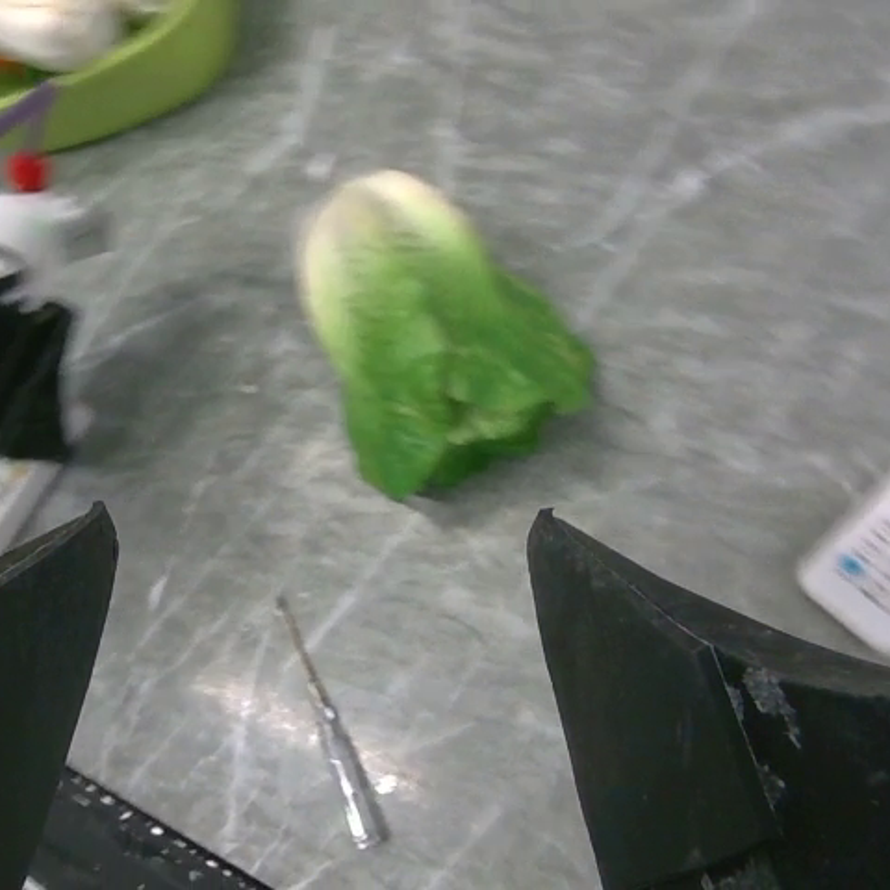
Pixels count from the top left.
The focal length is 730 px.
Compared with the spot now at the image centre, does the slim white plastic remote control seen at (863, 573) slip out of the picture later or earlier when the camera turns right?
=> later
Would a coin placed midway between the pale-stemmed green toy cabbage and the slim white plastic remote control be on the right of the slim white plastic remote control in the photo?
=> no
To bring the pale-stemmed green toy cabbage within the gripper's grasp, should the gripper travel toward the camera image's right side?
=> yes
